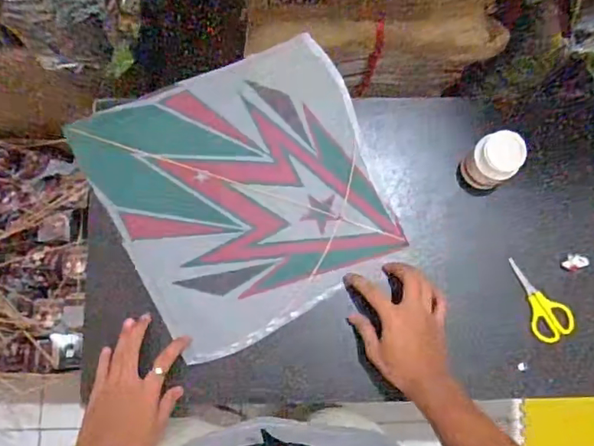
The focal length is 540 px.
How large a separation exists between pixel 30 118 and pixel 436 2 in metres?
0.738

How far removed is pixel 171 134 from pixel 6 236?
452 millimetres

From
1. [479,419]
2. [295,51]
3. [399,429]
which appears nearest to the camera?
[479,419]

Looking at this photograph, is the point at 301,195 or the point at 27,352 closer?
the point at 301,195

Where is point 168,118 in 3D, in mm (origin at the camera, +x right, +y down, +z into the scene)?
(-170, -138, 713)

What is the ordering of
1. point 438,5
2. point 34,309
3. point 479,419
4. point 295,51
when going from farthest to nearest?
1. point 34,309
2. point 438,5
3. point 295,51
4. point 479,419

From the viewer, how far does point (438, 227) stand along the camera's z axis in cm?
71.0

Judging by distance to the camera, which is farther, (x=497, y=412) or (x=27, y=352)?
(x=497, y=412)

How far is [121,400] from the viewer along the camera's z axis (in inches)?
23.58

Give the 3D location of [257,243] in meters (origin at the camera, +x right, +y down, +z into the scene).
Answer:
(-0.052, 0.027, 0.705)

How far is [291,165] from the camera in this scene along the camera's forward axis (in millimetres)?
716

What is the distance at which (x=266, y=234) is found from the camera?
70.5 centimetres

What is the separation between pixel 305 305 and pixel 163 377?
0.192m

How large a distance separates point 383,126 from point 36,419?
1150mm

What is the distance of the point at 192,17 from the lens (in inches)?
32.52

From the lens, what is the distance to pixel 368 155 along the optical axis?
71.5cm

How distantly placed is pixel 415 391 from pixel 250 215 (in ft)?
0.972

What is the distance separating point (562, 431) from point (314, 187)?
1.150 m

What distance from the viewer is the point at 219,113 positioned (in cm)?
71.9

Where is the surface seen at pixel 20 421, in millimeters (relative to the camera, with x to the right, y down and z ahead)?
(-682, 489, 1328)

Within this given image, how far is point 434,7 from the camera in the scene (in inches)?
34.21

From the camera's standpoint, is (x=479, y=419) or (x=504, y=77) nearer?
(x=479, y=419)

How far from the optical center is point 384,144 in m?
0.727
